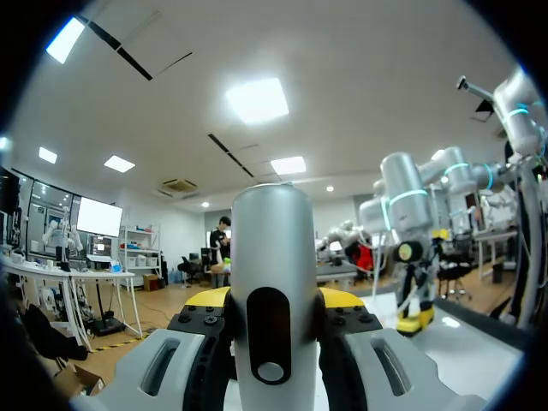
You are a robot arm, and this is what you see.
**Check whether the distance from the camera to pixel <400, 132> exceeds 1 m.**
yes

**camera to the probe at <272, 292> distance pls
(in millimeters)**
I'd estimate 80 mm.

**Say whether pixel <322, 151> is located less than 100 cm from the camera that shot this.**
no

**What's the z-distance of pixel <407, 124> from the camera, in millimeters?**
Around 2089 mm.

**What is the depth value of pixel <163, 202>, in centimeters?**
Depth: 461.5 cm.

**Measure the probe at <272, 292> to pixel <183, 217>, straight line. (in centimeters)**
Somewhere around 595.6 cm.

